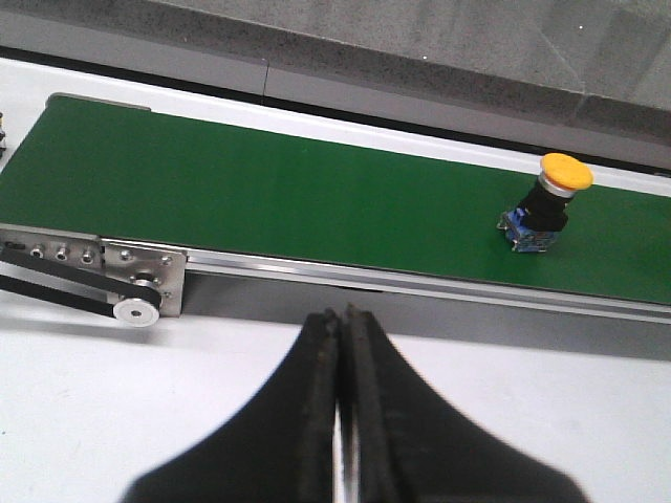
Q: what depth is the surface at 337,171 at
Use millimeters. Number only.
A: 430
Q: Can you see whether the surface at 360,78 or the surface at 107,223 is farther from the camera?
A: surface at 360,78
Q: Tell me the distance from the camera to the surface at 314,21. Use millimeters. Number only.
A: 583
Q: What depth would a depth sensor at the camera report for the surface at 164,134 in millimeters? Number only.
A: 412
